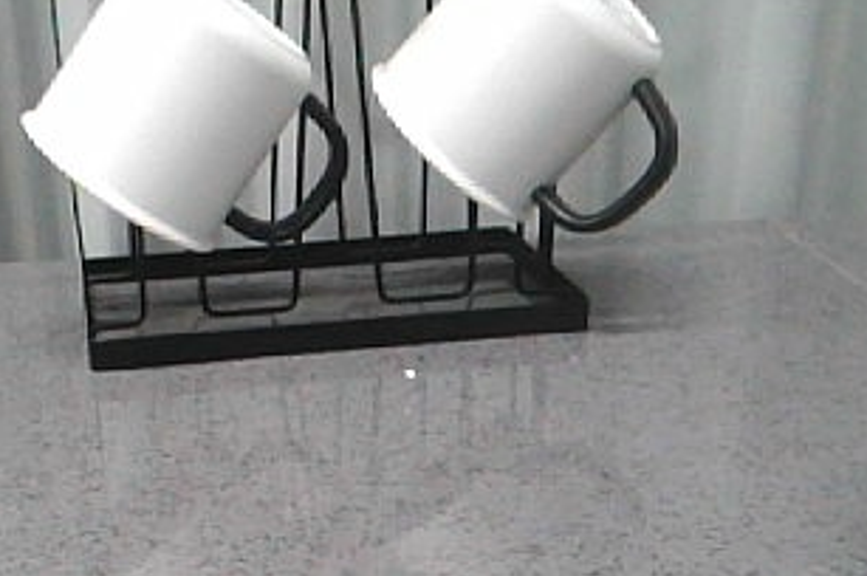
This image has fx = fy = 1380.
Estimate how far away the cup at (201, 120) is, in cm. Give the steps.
Real size ≈ 12.3 cm
Opposite edges: (82, 37), (327, 208)
Size in pixels = √((327 - 82)² + (208 - 37)²) = 299 px
Depth = focal length × real size / size in pixels = 1380 × 12.3 / 299 = 56.8 cm
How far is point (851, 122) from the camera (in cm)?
77.6
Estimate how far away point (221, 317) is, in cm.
64.9
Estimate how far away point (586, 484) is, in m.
0.484
